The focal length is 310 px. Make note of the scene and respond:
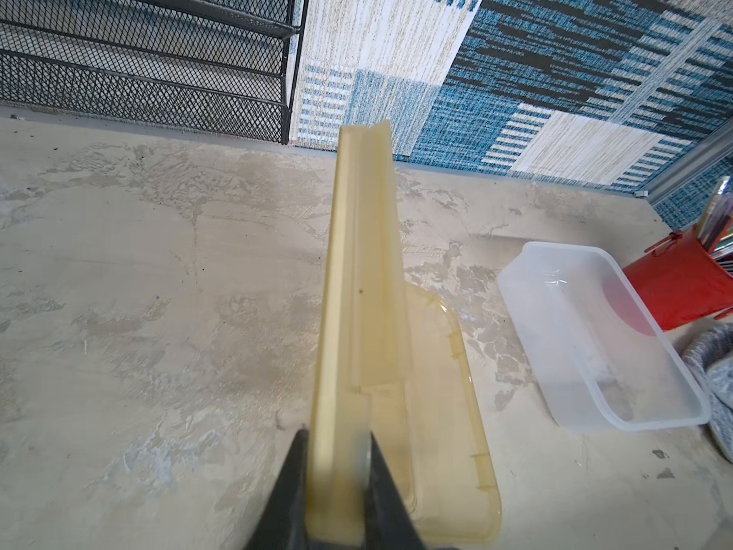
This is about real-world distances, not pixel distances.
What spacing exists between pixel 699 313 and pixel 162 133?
0.713 m

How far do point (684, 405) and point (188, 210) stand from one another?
1.842 feet

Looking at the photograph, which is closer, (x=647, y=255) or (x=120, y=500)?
(x=120, y=500)

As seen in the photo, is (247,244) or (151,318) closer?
(151,318)

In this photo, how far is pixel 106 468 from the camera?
8.01 inches

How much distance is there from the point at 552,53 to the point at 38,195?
2.127 feet

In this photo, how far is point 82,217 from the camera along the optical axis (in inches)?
11.26

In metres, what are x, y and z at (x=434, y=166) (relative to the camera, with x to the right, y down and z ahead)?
(0.116, -0.181, 0.555)

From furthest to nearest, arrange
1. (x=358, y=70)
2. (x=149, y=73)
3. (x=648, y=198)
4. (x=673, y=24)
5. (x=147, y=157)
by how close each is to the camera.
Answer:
(x=648, y=198)
(x=673, y=24)
(x=358, y=70)
(x=147, y=157)
(x=149, y=73)

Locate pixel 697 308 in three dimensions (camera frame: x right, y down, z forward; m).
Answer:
(0.401, 0.038, 0.423)

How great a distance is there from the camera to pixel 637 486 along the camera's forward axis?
0.340 metres

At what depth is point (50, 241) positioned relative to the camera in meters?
0.264

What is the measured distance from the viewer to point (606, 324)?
43.6cm

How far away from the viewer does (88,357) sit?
230 mm

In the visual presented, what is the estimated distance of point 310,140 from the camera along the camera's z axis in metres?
0.468

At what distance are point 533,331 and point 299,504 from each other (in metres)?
0.366

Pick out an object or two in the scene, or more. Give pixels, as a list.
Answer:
- amber lid (361, 286)

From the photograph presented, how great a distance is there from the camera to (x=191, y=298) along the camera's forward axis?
0.282 metres
